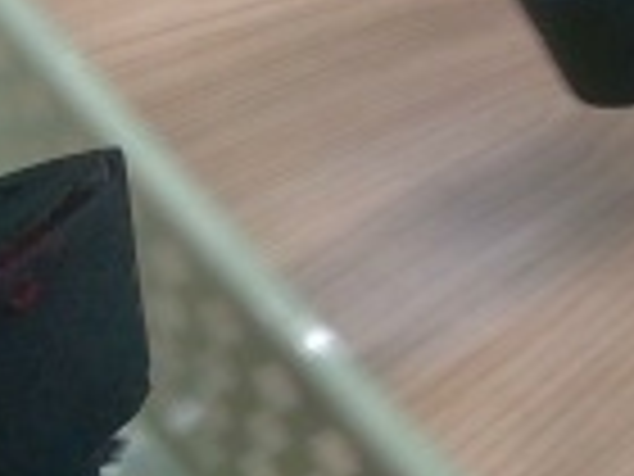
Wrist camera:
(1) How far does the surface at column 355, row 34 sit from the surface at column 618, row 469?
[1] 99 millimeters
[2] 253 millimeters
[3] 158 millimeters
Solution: 3
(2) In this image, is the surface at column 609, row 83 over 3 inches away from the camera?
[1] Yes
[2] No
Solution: 1
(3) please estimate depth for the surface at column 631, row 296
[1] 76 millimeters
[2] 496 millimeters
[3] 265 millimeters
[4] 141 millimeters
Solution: 3
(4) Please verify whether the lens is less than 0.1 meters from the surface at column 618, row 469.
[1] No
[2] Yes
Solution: 1
